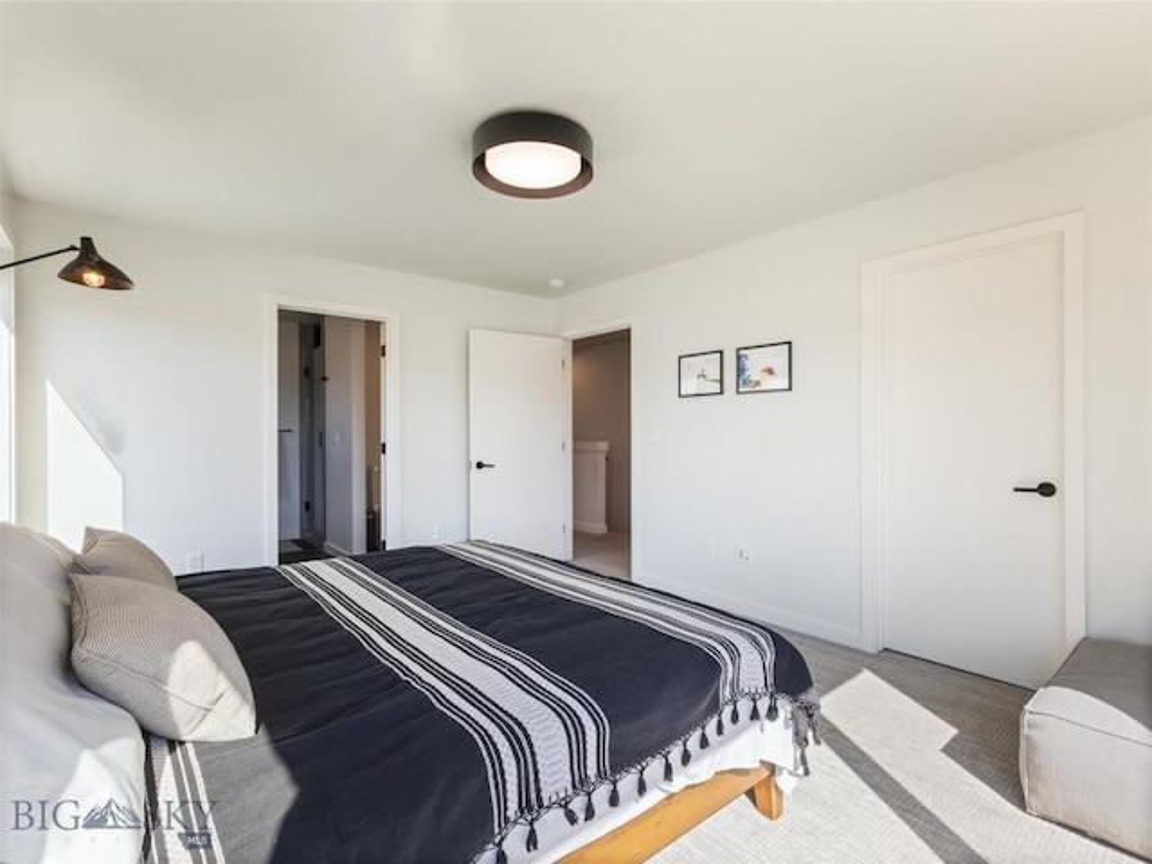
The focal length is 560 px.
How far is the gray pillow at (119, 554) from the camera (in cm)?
166.4
